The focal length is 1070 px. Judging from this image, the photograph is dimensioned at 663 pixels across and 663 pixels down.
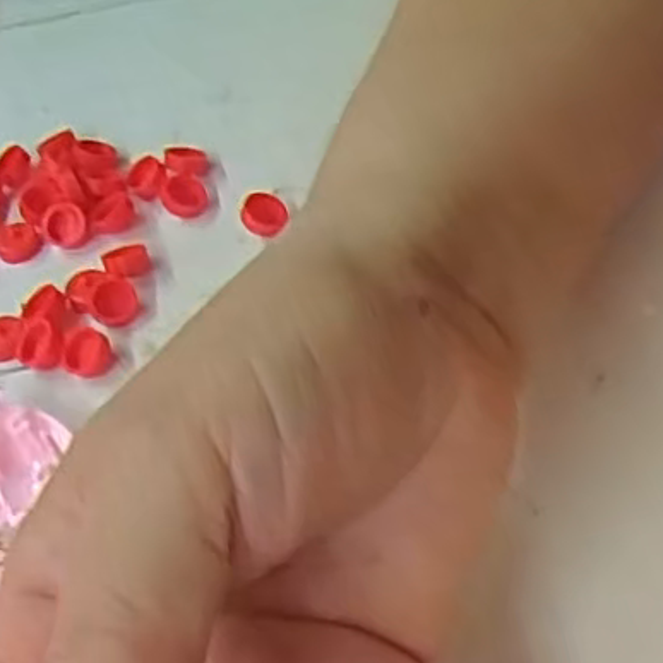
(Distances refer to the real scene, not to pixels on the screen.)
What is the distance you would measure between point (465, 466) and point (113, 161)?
180mm

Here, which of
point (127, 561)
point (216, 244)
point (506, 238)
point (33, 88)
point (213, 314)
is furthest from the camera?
point (33, 88)

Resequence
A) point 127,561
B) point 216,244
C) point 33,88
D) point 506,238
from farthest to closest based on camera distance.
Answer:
point 33,88, point 216,244, point 506,238, point 127,561

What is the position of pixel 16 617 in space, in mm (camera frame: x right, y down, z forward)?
(-49, 44, 168)

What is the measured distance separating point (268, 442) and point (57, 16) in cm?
27.5

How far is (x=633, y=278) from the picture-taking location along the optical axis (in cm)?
26.3

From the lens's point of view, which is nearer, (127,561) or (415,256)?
(127,561)

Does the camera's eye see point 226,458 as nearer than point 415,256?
Yes

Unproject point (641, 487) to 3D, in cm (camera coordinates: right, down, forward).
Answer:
(6.9, 3.5, 23.5)

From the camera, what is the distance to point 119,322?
0.28 metres

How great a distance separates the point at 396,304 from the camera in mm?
173

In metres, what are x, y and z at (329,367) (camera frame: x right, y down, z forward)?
(0.000, 0.005, 0.160)

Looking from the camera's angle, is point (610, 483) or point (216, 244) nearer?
point (610, 483)

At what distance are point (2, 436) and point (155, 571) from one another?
4.89 inches

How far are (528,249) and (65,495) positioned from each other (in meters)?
0.10

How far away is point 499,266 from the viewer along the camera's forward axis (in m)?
0.20

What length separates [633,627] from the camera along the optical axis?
0.695ft

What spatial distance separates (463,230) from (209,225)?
124 millimetres

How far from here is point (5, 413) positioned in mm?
252

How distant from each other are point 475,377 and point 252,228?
12.5cm

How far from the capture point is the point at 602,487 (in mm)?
235

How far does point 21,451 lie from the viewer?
253mm

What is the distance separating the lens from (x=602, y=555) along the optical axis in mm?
223
